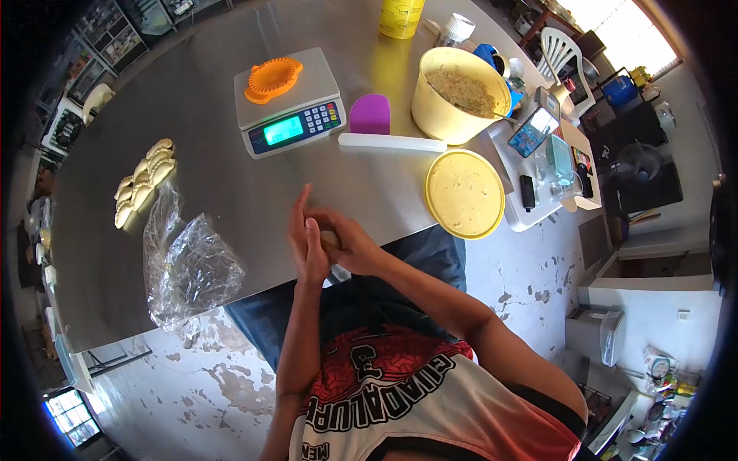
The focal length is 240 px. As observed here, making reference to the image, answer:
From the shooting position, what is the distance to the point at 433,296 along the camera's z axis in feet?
1.220

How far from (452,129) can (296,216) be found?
336 millimetres

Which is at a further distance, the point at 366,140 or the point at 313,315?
the point at 366,140

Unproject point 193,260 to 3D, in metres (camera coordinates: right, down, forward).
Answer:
(-0.376, 0.052, 0.401)

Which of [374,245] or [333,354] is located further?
[333,354]

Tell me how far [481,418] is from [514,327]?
1531mm

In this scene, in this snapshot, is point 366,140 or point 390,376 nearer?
point 390,376

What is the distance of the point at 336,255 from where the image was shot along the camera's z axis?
0.355 metres

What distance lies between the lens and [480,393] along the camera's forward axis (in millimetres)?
197

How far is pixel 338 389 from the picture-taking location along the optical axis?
331 mm

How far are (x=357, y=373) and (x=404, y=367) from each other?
0.082m

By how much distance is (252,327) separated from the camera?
473 millimetres

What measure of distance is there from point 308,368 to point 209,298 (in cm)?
25.3

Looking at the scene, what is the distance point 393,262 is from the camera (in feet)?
1.198

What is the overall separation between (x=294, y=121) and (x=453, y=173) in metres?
0.353

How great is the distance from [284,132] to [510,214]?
59.4cm

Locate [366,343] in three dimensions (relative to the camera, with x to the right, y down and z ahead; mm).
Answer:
(-5, 201, 408)

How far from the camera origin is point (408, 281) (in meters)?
0.370

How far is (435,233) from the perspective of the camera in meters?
0.513

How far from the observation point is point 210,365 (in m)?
1.131

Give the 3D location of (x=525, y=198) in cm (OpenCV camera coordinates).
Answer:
(43.0, -10.3, 53.9)
